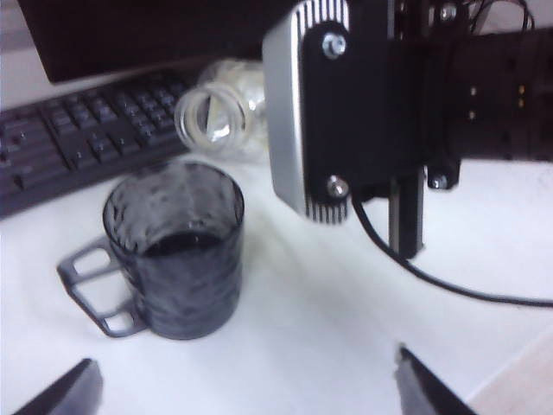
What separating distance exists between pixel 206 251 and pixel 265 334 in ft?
0.334

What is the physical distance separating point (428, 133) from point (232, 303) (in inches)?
6.65

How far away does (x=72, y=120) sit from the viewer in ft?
1.256

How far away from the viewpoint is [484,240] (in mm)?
350

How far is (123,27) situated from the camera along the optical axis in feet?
1.057

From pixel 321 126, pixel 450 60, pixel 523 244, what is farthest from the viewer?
pixel 523 244

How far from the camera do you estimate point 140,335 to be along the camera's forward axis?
0.874 feet

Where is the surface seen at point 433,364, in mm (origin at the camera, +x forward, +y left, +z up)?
(269, -102, -106)

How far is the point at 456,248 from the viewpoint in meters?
0.341

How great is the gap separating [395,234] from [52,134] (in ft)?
1.070

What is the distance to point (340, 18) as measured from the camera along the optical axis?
12.2cm

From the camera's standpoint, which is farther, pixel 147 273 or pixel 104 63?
pixel 104 63

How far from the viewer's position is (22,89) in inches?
15.46

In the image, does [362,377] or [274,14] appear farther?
[274,14]

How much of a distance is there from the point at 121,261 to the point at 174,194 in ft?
0.209

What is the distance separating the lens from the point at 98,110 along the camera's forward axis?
395mm

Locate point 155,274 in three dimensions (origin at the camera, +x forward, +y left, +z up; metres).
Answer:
(0.206, 0.067, -0.035)

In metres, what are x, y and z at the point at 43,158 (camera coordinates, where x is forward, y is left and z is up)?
(0.343, 0.209, 0.043)

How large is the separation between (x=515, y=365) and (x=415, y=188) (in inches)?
6.67

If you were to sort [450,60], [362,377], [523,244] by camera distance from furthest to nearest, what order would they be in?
[523,244] > [362,377] > [450,60]

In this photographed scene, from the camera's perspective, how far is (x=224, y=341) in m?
0.268

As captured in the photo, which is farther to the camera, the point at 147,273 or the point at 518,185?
the point at 518,185

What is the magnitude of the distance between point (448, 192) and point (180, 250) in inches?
10.36
